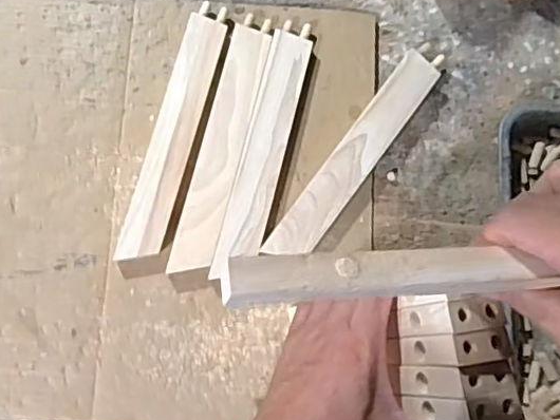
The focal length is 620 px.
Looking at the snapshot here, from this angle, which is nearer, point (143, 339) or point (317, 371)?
point (317, 371)

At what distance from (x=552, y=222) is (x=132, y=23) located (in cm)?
53.5

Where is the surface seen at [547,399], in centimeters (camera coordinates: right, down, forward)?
(27.5, 19.5, 67.5)

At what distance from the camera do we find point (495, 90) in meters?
0.748

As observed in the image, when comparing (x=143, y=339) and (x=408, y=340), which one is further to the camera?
(x=143, y=339)

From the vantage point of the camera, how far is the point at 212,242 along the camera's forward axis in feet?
2.170

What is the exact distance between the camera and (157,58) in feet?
2.280

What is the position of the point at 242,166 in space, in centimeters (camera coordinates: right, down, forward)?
(-4.2, -4.8, 66.8)

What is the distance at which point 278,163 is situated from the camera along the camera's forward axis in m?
0.671

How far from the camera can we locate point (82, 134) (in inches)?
26.46

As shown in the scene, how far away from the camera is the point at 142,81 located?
0.689 m

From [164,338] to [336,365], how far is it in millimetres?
278

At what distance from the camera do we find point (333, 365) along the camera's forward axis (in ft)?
1.401

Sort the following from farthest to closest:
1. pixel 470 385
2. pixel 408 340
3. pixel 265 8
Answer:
pixel 265 8, pixel 408 340, pixel 470 385

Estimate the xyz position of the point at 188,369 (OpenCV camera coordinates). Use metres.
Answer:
(-0.097, 0.166, 0.650)

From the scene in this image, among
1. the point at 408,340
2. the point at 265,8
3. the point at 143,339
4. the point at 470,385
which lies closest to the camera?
the point at 470,385

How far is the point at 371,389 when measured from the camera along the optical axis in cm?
43.1

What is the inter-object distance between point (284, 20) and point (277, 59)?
57 millimetres

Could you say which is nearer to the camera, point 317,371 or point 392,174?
point 317,371

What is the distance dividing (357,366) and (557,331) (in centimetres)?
13.7

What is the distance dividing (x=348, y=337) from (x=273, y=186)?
0.873 ft

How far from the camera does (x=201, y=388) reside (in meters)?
0.648

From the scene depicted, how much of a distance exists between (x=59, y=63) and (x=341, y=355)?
466 mm
